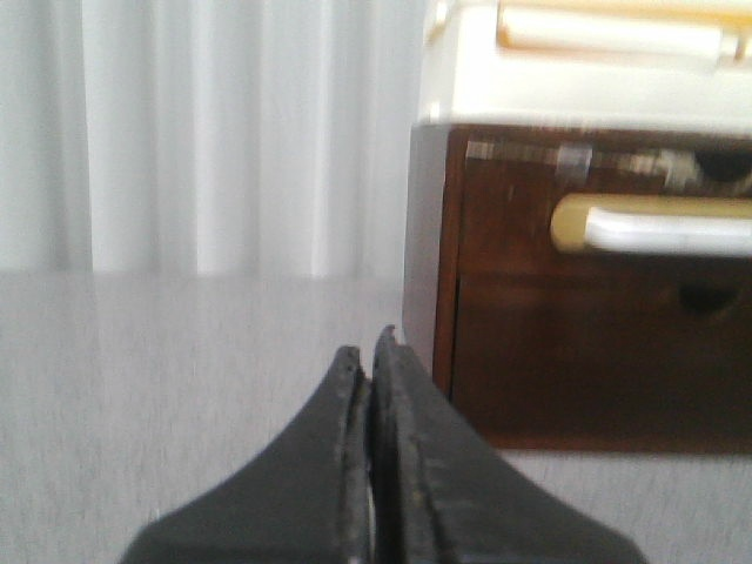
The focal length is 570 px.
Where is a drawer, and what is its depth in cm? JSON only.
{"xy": [632, 361], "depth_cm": 37.7}
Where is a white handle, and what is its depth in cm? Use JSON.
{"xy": [617, 232], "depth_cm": 32.9}
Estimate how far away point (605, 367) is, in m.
0.377
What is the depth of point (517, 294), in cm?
36.6
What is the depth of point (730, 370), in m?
0.380
